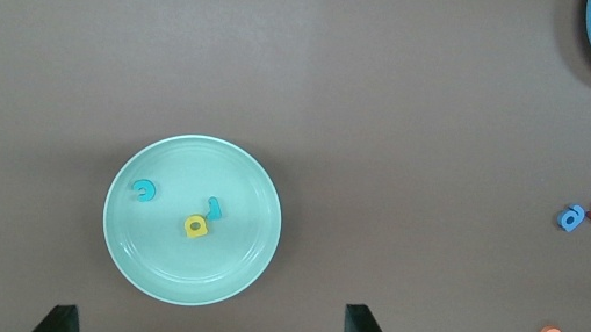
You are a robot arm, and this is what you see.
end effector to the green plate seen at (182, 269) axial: 35.7 centimetres
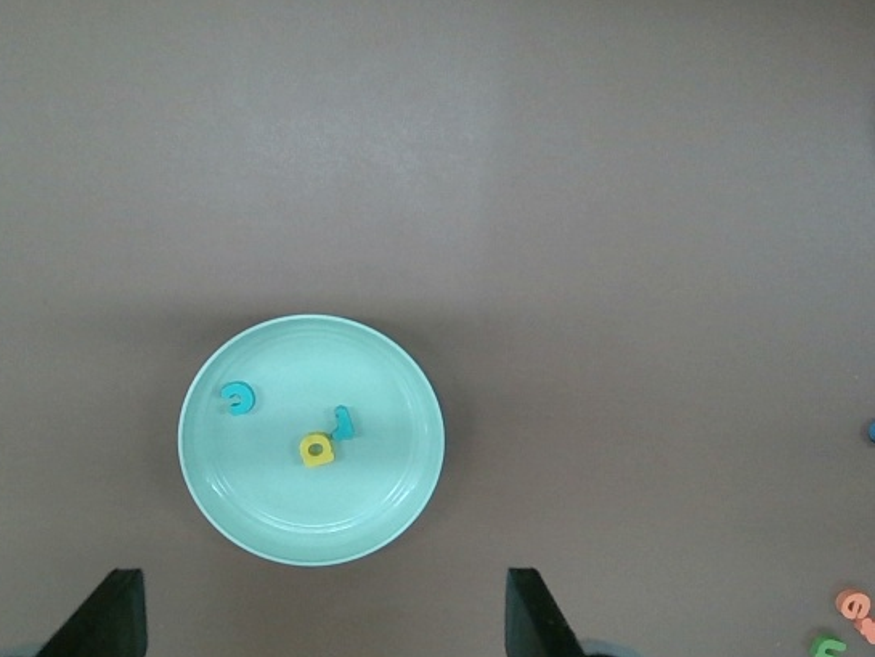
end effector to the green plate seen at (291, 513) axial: 32.3 centimetres
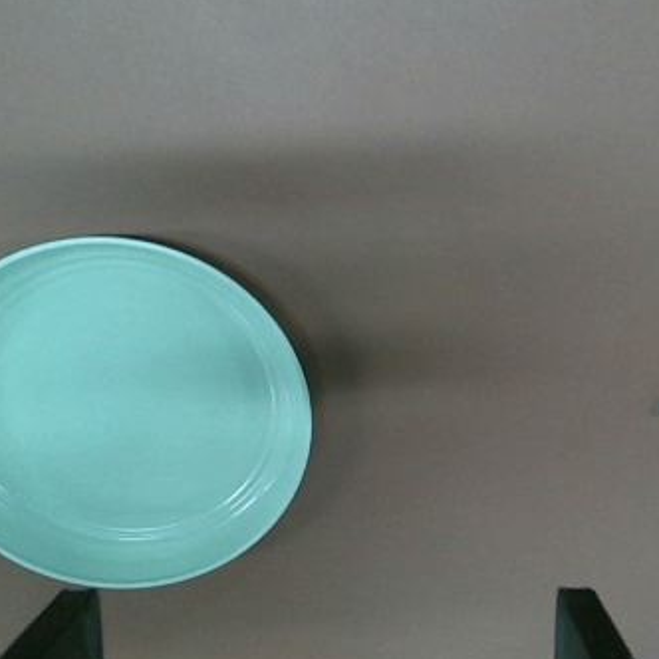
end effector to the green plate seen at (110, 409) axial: 24.5 centimetres
